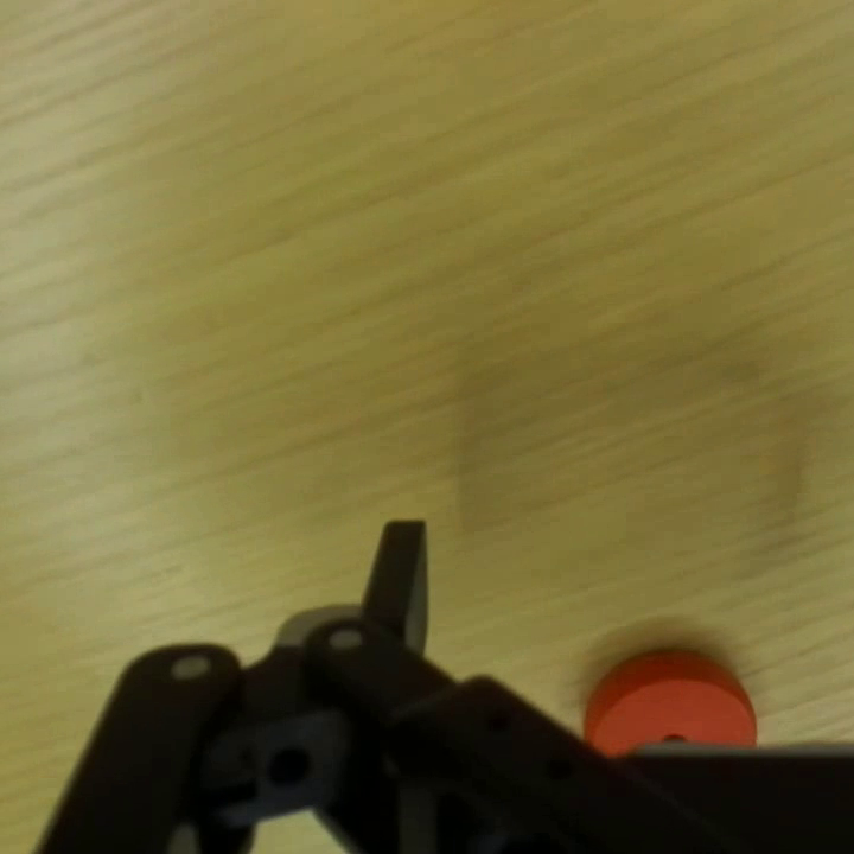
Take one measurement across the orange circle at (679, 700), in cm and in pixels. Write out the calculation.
Physical span: about 3.4 cm
Edge pixels: (588, 706), (747, 696)
Span in the image = sqrt((747 - 588)^2 + (706 - 696)^2) = 159 px
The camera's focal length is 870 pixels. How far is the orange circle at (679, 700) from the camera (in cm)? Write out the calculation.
Depth = focal length * physical span / span in the image = 870 * 3.4 / 159 = 18.6 cm
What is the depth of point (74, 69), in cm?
14.7
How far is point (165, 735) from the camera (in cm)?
9.5
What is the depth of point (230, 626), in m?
0.186
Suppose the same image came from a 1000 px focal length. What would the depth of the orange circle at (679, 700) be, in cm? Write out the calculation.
Depth = focal length * physical span / span in the image = 1000 * 3.4 / 159 = 21.4 cm
